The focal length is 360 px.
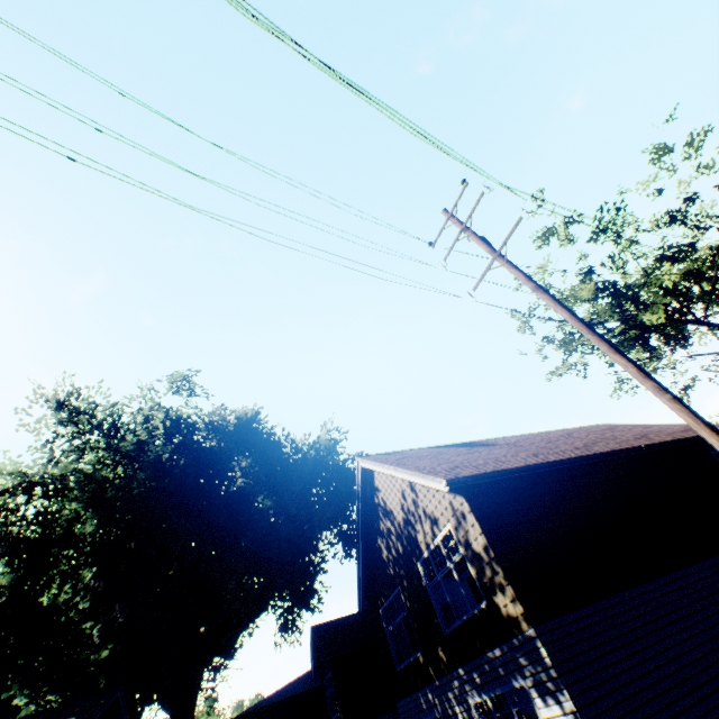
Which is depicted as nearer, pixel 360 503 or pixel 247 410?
pixel 360 503

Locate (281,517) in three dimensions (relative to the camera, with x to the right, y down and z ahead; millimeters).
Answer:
(-7880, 15930, 36281)

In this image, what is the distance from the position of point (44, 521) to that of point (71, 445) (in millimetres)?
5763

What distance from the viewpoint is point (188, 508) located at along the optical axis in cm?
2727

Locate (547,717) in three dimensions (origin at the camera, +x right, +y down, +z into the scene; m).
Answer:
(3.83, 7.29, 7.32)

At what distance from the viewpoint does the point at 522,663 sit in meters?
7.90

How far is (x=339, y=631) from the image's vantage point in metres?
24.5

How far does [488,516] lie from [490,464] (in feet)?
7.08

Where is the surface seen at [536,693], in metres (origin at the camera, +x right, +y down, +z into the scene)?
(3.73, 7.04, 7.57)

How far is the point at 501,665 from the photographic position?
27.9 ft

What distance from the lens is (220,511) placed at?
2738 centimetres

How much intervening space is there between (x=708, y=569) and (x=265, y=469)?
1138 inches

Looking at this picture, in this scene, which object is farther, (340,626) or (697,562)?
(340,626)

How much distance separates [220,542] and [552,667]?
27.2 m

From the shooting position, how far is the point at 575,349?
2794 cm

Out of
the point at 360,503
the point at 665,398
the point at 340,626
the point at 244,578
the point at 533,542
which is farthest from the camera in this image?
the point at 244,578

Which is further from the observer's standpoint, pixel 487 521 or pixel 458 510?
pixel 458 510

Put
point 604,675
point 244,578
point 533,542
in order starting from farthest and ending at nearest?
point 244,578
point 533,542
point 604,675

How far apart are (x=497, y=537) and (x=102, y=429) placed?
28.4 m

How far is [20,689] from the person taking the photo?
18.1 metres

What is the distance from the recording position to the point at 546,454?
484 inches

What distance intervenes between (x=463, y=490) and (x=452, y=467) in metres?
1.42

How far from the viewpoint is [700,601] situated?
8.93 m
